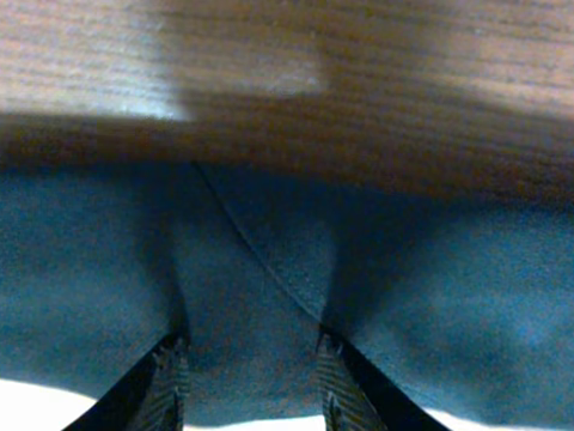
Give the depth of point column 499, row 122 relative to the camera. No need to be exact. Tell me briefly. 10cm or so.
What is the distance between the camera and point column 49, row 161? No need to be exact. Tell me briefly. Its depth is about 10cm.
Report the depth value at point column 145, row 122. No need to be exact. Tell me briefly. I'd estimate 10cm.
